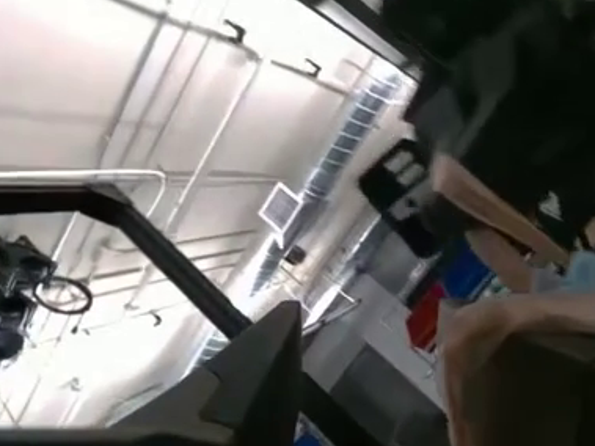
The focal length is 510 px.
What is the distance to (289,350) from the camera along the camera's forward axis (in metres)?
0.084

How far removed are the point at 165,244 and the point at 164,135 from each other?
2.419 metres

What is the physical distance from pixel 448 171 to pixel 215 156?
11.542ft

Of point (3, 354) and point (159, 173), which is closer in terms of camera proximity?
point (3, 354)

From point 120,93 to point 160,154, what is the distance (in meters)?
0.574

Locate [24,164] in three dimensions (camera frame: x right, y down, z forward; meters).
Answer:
(-1.322, -0.285, 2.512)

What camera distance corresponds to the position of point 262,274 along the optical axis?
4.720m

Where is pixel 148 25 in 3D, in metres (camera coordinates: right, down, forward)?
(-0.729, -0.966, 2.527)

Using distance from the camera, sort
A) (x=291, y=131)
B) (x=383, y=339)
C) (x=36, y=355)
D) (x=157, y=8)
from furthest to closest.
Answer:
(x=383, y=339) → (x=291, y=131) → (x=36, y=355) → (x=157, y=8)

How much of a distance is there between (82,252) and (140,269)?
2.049 feet

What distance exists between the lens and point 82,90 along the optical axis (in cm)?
249.0

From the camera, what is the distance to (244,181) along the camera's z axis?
4.038 metres

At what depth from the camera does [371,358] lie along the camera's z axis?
16.564 feet

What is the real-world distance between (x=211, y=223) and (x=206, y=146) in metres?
0.841

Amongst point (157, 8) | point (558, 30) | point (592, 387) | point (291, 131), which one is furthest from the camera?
point (291, 131)

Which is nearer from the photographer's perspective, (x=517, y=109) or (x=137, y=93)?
(x=517, y=109)

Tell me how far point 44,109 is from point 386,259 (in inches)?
140.86

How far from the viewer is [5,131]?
2.332 metres

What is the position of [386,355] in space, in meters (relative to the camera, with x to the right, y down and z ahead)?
(0.892, 1.319, 4.984)

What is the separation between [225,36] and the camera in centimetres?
292.8

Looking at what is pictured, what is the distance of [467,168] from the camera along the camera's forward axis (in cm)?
15.8

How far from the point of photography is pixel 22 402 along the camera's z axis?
12.124ft

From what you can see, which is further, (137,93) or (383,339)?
(383,339)
